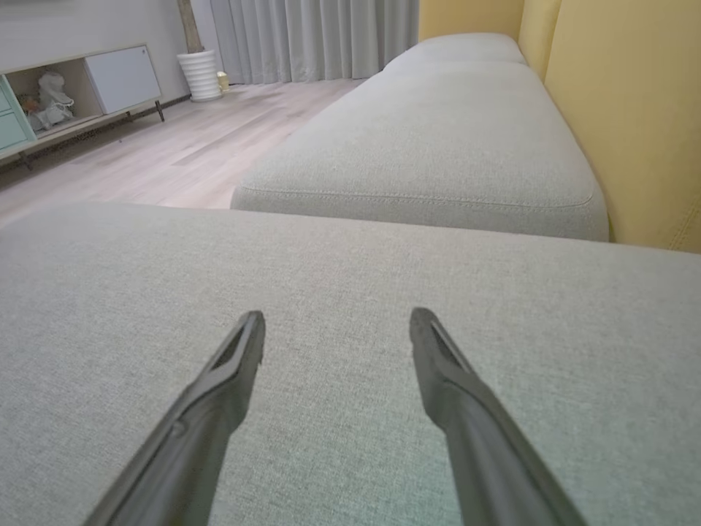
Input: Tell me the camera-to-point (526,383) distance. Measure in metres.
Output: 0.18 meters.
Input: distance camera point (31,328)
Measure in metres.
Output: 0.25 meters.
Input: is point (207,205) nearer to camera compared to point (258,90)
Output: Yep.
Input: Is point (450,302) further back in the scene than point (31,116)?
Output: Nope.
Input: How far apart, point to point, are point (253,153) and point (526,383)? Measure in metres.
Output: 1.89 meters.
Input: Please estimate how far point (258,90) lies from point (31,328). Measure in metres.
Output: 3.66 meters.
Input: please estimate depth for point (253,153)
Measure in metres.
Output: 1.87 meters.
